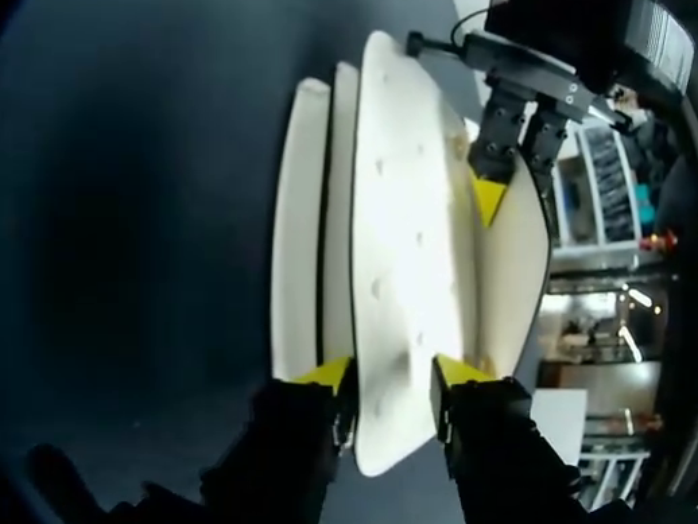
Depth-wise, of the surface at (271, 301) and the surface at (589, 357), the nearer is the surface at (271, 301).
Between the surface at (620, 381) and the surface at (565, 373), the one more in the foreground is the surface at (620, 381).
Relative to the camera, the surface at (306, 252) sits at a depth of one hundred forty-two millimetres.
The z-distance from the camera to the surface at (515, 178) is one hundred forty millimetres.
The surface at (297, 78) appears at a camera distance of one hundred forty-five millimetres.
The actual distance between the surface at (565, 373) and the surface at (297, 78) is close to four thousand three hundred sixty millimetres.
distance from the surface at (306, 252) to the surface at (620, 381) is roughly four thousand two hundred ninety-four millimetres
